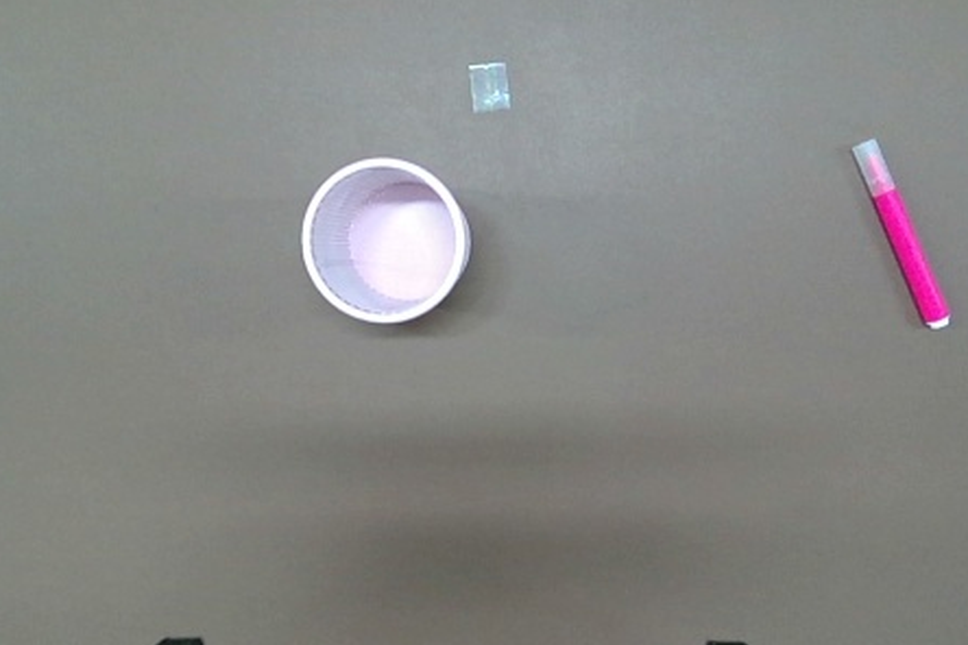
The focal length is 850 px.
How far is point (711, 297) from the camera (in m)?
0.56
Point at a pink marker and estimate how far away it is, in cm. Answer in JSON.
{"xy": [884, 190], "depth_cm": 53.9}
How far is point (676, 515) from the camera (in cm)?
58.0
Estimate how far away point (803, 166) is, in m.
0.54
